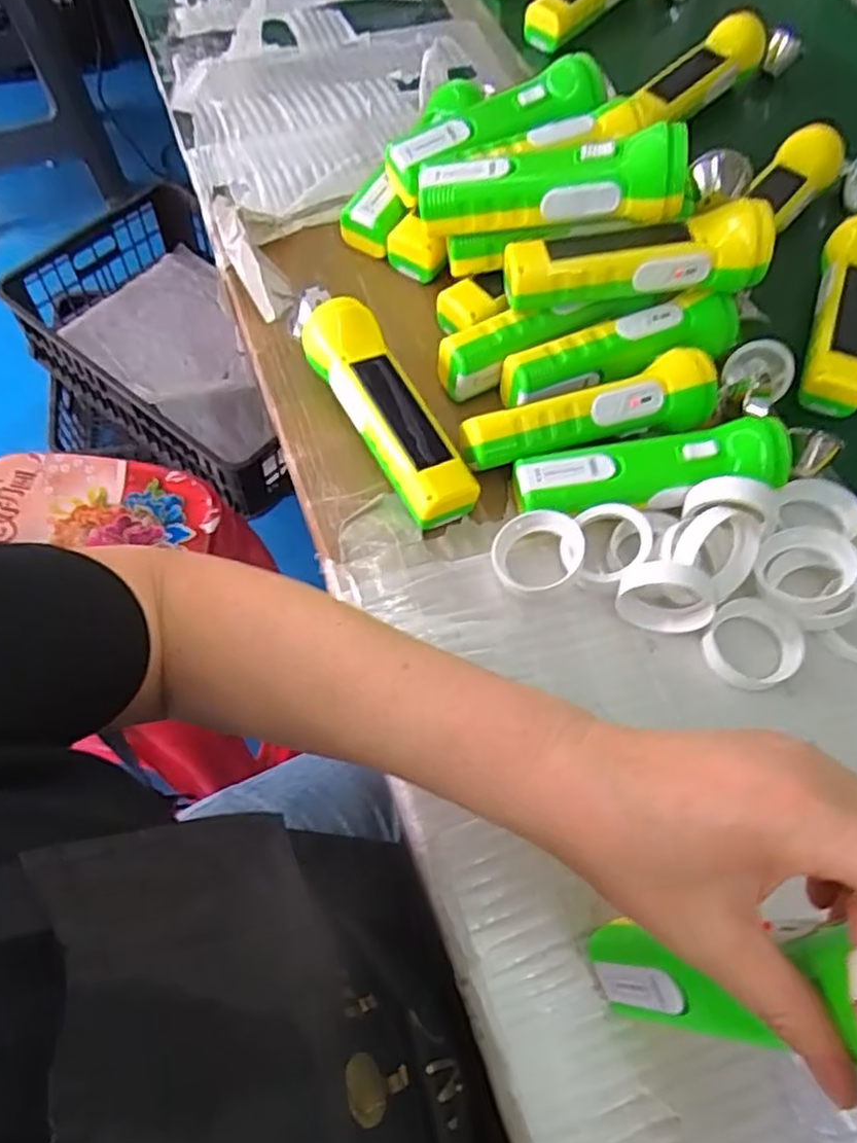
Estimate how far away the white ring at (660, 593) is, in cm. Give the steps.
Endpoints: (615, 597), (716, 597)
Real span ≈ 5.7 cm
Apparent span = 716 - 615 = 101 px
Focal length ≈ 720 px
Distance = focal length · real span / apparent span = 720 · 5.7 / 101 = 40.6 cm
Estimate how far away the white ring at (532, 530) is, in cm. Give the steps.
Endpoints: (490, 552), (585, 552)
Real span ≈ 5.5 cm
Apparent span = 585 - 490 = 95 px
Distance = focal length · real span / apparent span = 720 · 5.5 / 95 = 41.7 cm
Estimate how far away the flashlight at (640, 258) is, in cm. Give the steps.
Endpoints: (504, 290), (776, 236)
Real span ≈ 17.1 cm
Apparent span = √((776 - 504)² + (290 - 236)²) = 277 px
Distance = focal length · real span / apparent span = 720 · 17.1 / 277 = 44.4 cm
